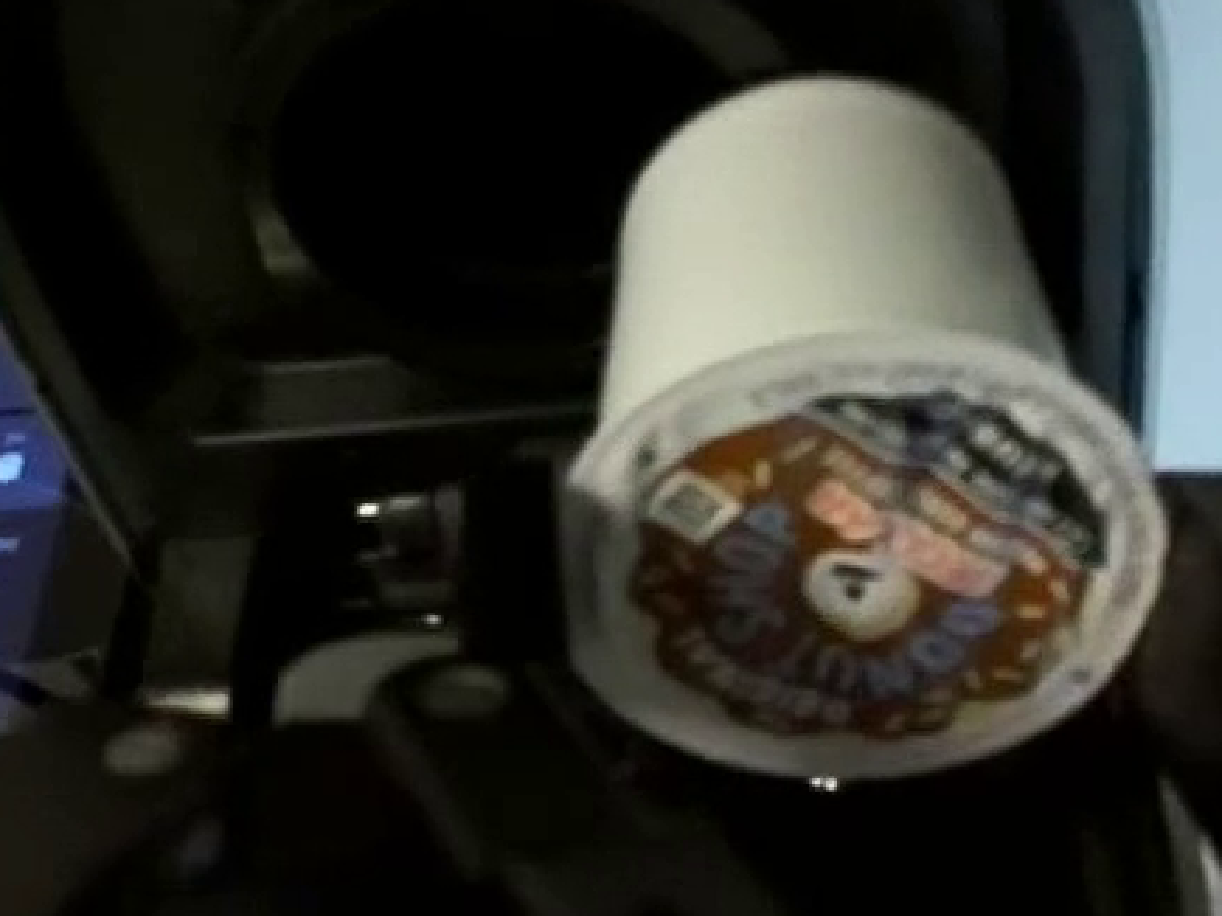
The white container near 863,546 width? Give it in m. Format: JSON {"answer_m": 0.043}
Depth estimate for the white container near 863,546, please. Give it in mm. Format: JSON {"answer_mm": 160}
